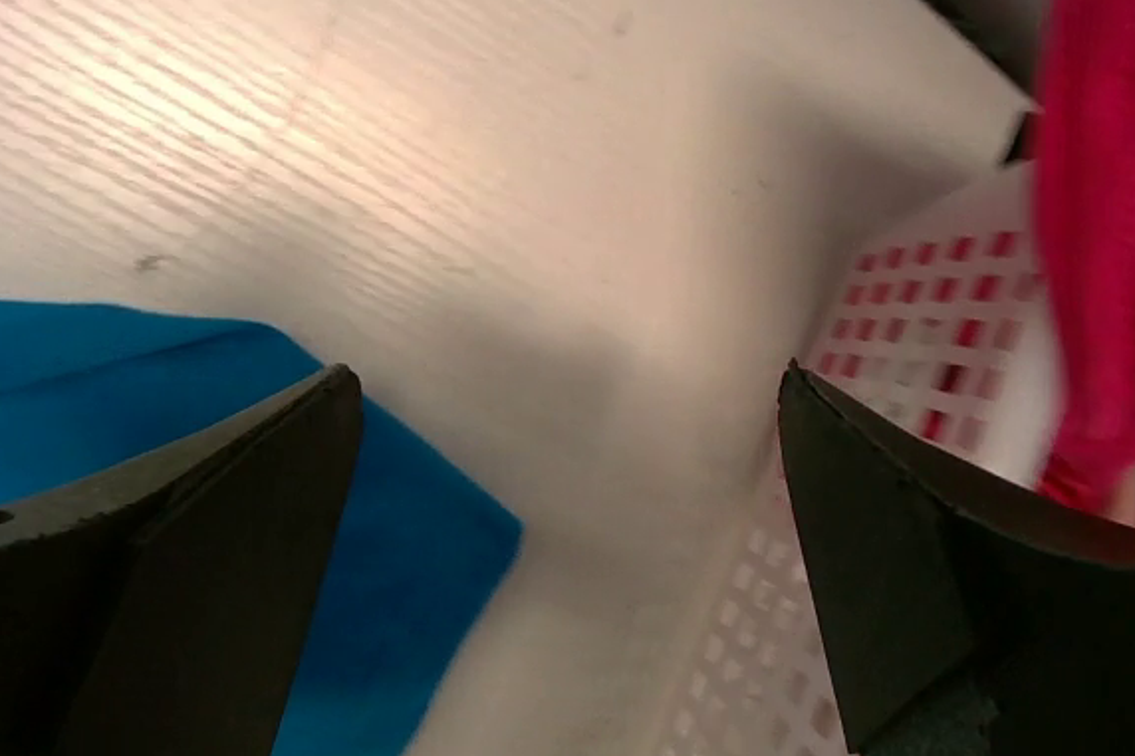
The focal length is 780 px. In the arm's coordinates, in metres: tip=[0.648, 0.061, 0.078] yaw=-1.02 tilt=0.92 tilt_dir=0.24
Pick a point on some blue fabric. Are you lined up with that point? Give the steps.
Blue fabric: at (78, 389)
Going straight down, the gripper lands at: (493, 355)
Gap right in the picture ≈ -0.092 m
Gap up in the picture ≈ -0.005 m
Picture right, in the arm's axes = (cos(yaw), sin(yaw)) = (cos(-1.02), sin(-1.02)) = (0.523, -0.852)
Picture up, in the arm's axes = (-sin(yaw), cos(yaw)) = (0.852, 0.523)
Move = gap right · picture right + gap up · picture up = -0.092 · (0.523, -0.852) + (-0.005) · (0.852, 0.523) = (-0.052, 0.076) m
New position = tip + move = (0.648, 0.061) + (-0.052, 0.076) = (0.596, 0.137) m
Length of the move = √((-0.052)² + 0.076²) = 0.092 m
Lined up (within 0.02 m)? 0.092 ≥ 0.02, so no
